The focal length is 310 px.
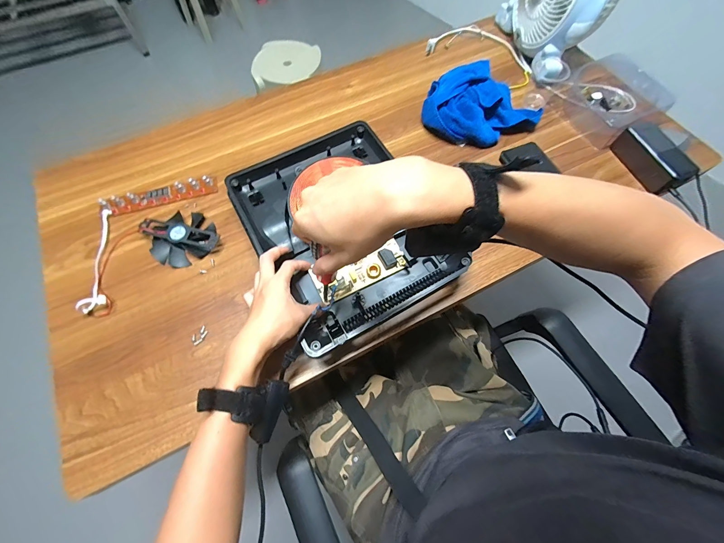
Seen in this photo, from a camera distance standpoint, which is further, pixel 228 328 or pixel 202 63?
pixel 202 63

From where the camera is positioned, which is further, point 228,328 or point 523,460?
point 228,328

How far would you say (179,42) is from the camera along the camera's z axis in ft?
6.751

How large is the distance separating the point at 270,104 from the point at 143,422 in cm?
62.5

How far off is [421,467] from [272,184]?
53.8cm

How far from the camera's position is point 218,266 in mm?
508

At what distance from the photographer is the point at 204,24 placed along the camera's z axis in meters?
1.932

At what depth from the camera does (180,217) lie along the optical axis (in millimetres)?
539

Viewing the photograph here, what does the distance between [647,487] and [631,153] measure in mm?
599

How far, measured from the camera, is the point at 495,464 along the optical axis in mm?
399

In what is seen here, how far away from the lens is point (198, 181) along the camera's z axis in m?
0.575

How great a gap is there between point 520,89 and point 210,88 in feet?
7.589

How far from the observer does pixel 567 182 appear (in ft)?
0.824

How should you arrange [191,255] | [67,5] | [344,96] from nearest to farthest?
1. [191,255]
2. [344,96]
3. [67,5]

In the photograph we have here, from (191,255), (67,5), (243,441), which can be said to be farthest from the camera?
(67,5)

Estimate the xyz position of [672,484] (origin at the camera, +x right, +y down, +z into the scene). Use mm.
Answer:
(227, 155, 225)

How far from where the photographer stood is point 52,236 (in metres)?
0.522

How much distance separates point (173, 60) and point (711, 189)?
311.8 centimetres

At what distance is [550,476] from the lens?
0.308 m

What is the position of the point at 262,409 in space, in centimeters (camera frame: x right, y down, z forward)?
(-11.8, 16.2, 36.3)

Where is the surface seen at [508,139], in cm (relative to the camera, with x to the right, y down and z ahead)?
(29.7, -26.9, 62.3)

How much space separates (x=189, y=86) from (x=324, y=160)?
2333 mm

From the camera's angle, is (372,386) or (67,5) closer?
(372,386)
